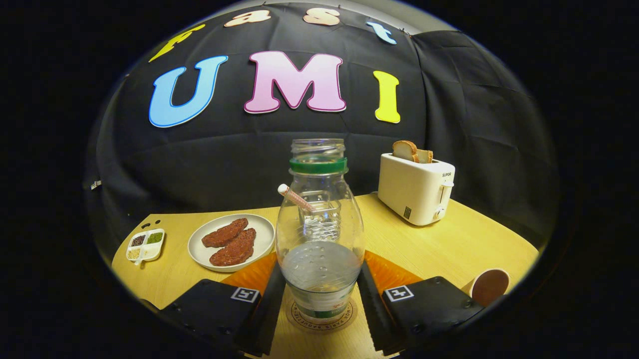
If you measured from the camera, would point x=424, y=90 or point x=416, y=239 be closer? Checking point x=424, y=90 against point x=416, y=239, the one with less depth is point x=416, y=239.
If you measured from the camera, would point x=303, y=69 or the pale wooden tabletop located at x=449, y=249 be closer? Checking point x=303, y=69 against the pale wooden tabletop located at x=449, y=249, the one with less depth is the pale wooden tabletop located at x=449, y=249.
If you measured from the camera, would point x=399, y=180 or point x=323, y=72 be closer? Checking point x=399, y=180 against point x=323, y=72, the one with less depth is point x=399, y=180.
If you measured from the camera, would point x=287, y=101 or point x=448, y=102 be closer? Checking point x=287, y=101 against point x=448, y=102, the one with less depth is point x=287, y=101.
